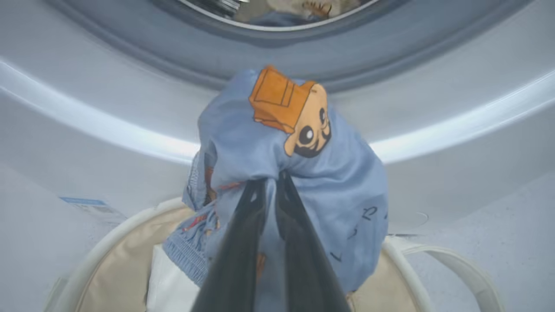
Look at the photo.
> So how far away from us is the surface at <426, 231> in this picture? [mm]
296 millimeters
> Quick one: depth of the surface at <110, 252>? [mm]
241 millimeters
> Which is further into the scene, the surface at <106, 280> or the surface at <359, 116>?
the surface at <106, 280>
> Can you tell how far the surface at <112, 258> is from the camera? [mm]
243 millimeters
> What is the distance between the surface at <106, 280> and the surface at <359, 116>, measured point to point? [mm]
326 millimeters
